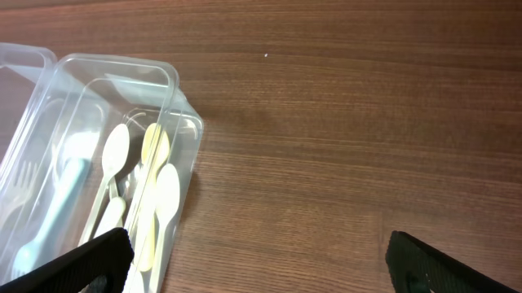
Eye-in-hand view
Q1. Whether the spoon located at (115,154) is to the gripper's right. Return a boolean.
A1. False

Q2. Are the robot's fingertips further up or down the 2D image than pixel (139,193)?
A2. Down

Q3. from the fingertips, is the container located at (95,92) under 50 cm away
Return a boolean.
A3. True

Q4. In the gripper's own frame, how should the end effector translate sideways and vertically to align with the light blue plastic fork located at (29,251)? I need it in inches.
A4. 10.3 in left, 6.4 in down

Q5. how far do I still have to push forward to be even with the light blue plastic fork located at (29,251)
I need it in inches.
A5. 5.8 in

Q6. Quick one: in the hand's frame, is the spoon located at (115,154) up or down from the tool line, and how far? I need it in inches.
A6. 2.5 in down

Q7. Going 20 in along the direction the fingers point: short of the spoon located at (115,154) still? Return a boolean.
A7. False

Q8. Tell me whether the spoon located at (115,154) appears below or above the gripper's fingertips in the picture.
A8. Above

